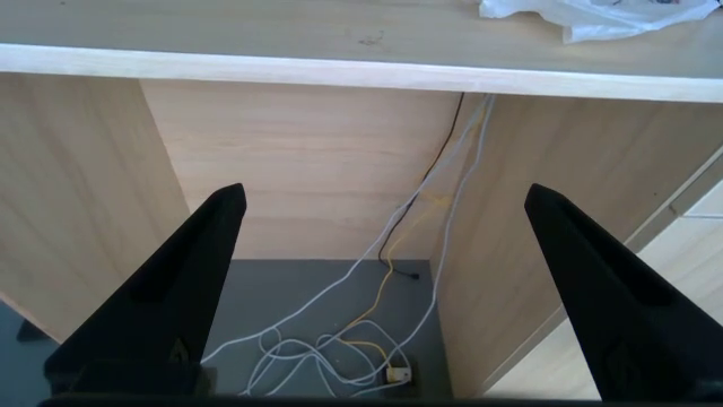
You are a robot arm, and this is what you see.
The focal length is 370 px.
(1) Which one's further back, the spot at (402, 178) or the spot at (533, 388)?
Solution: spot at (402, 178)
(2) The spot at (290, 276) and the spot at (453, 197): which one is nearer to the camera?
Solution: spot at (453, 197)
(3) Which sits closer to the camera, the spot at (473, 224) or the spot at (410, 208), in this frame?
Solution: spot at (473, 224)
